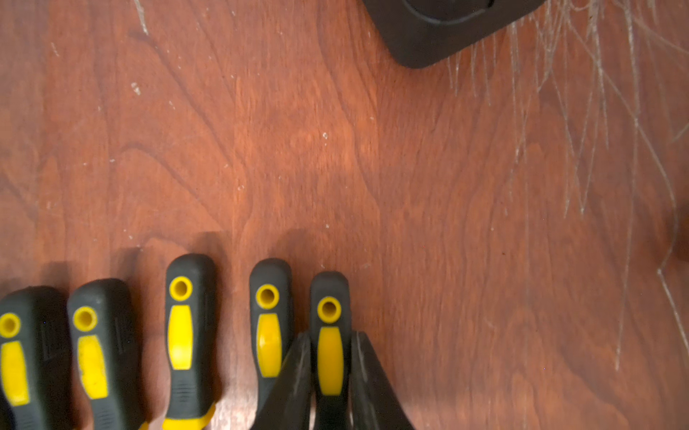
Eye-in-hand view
direct distance the end file @ column 329, row 357–point column 467, row 106 ... 11.2 cm
range to point column 558, row 174 ... 10.5 cm
camera proximity point column 467, row 106 vs the end file @ column 329, row 357 ... The end file @ column 329, row 357
point column 58, row 15 z distance from camera ... 11.1 cm
